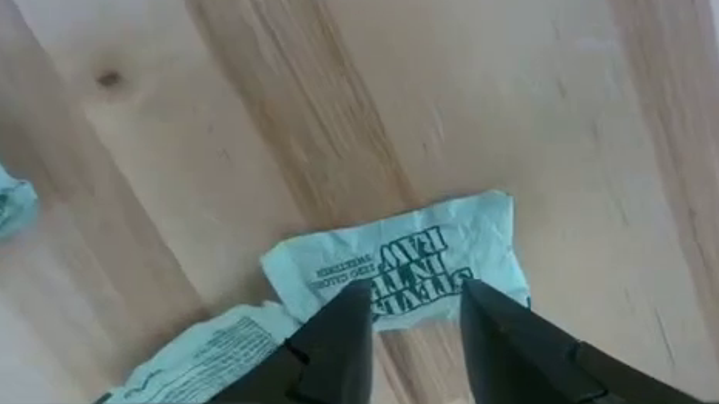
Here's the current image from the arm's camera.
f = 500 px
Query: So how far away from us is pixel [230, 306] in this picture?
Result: ~12.5 cm
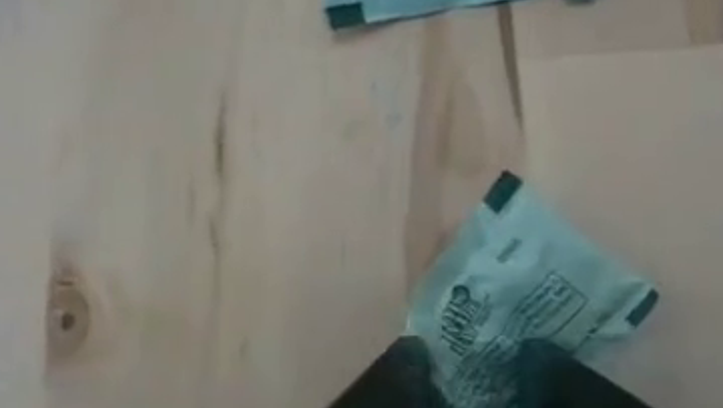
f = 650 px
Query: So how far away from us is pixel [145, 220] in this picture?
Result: ~12.3 cm
